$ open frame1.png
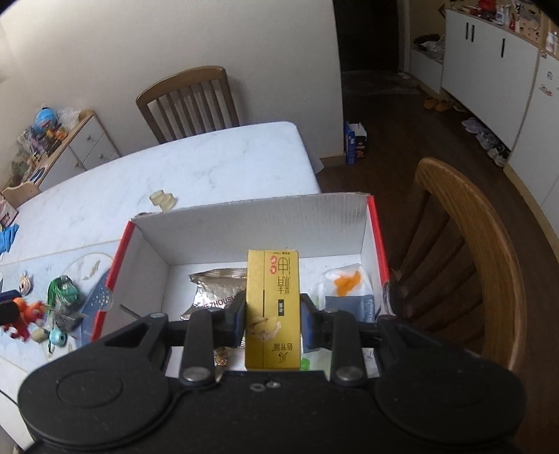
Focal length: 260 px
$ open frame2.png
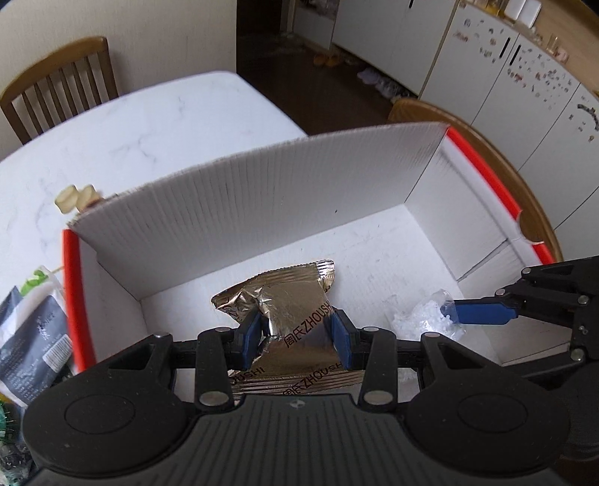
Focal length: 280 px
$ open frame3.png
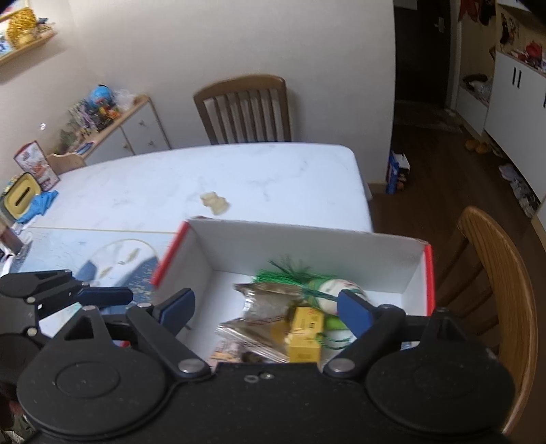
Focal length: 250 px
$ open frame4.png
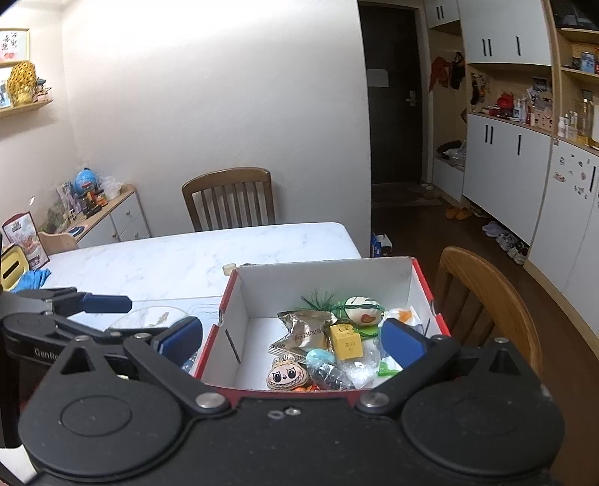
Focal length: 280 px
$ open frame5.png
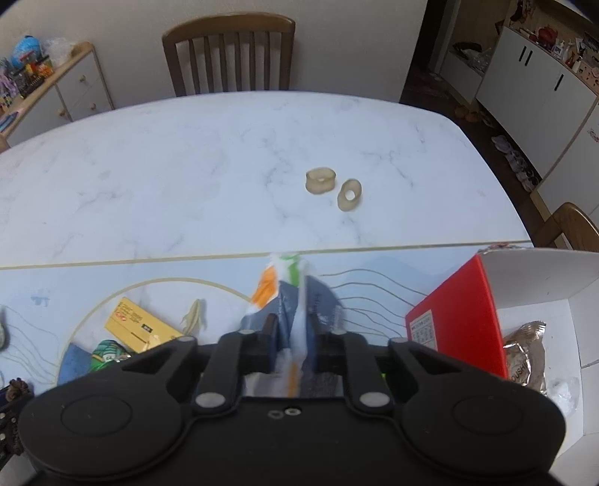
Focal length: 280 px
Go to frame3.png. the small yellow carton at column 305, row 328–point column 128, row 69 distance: 151.0 cm
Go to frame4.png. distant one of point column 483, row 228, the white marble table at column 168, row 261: Point column 483, row 228
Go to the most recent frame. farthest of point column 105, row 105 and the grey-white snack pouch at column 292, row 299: Point column 105, row 105
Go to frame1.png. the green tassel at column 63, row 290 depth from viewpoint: 33.3 cm
